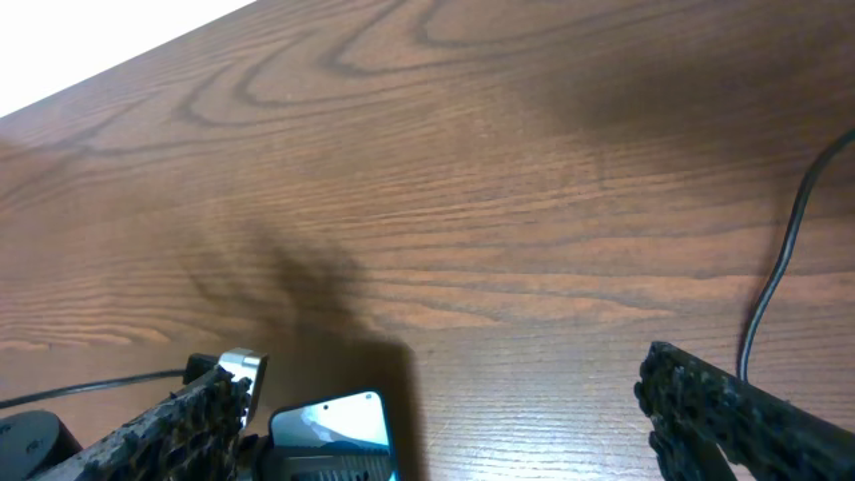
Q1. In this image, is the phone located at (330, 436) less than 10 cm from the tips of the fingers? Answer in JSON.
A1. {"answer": false}

